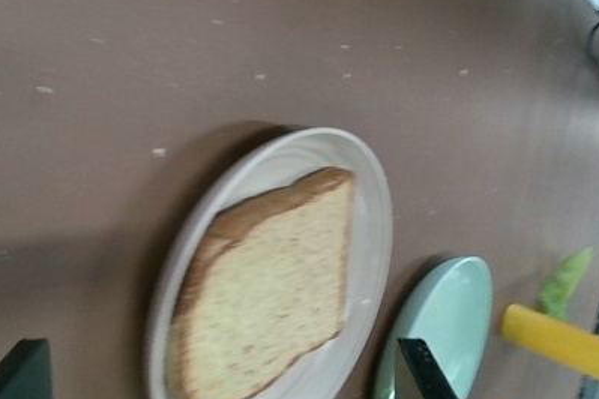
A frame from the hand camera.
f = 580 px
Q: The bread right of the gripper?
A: Yes
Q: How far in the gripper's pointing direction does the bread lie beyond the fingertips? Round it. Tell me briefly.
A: Looks like 15cm.
